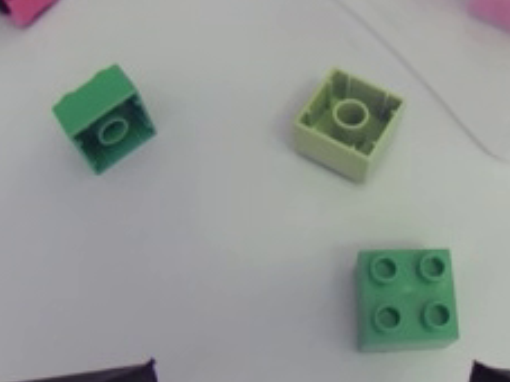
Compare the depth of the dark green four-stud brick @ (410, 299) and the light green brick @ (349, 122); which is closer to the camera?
the dark green four-stud brick
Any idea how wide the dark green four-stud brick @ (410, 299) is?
about 3.3 cm
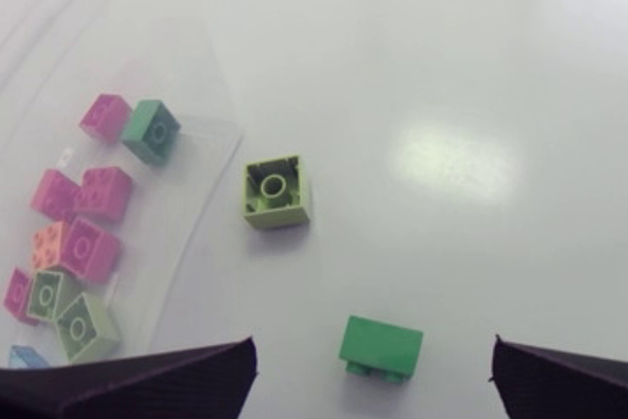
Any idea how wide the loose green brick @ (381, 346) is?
about 2.2 cm
